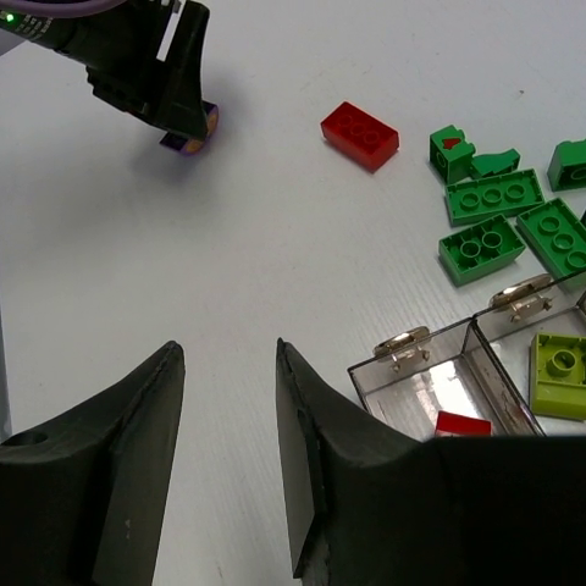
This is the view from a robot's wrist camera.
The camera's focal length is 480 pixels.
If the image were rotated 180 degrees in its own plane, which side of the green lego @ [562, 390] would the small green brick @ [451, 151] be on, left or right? right
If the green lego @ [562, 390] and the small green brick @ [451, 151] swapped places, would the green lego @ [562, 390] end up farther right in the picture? no
